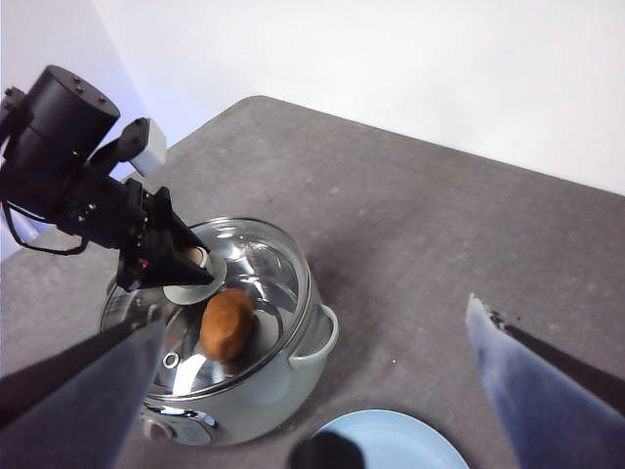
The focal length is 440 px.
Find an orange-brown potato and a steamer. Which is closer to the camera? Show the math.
Orange-brown potato: at (229, 324), depth ≈ 50.9 cm
Steamer: at (277, 386), depth ≈ 45.5 cm
Depths: 45.5 < 50.9
Closer to the camera: steamer
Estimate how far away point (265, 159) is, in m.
0.898
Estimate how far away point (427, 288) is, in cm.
62.0
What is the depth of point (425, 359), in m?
0.547
